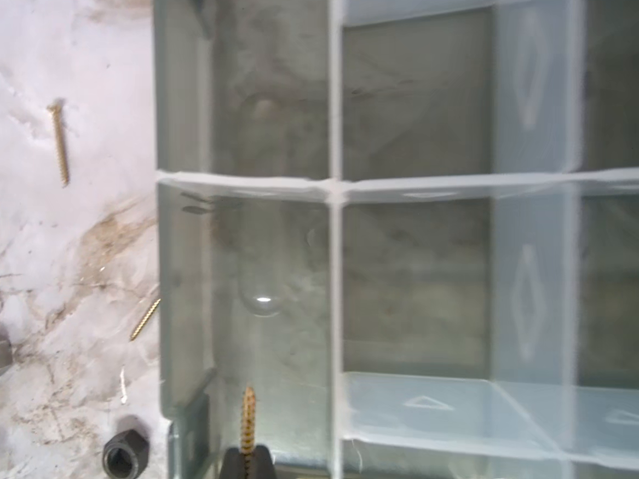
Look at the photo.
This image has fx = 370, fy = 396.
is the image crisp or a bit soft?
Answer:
A bit soft and hazy
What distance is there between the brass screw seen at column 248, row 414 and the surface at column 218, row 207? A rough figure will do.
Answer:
10 cm.
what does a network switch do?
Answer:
It connects devices on a local network and forwards data to the right one.
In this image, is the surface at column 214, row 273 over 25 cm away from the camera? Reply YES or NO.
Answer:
NO.
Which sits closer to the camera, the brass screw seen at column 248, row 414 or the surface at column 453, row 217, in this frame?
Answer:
The brass screw seen at column 248, row 414.
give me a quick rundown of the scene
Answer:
A clear plastic organizer with divided compartments sits on a pale, marbled surface with brownish stains. Gold-colored screws and a dark hex nut lie to its left. Another gold screw is at the bottom of the view, by the dark gripper tips.
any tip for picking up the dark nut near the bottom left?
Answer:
Grip it across two opposite flat sides so it doesn't twist or slip.
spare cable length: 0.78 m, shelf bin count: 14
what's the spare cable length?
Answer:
0.78 m
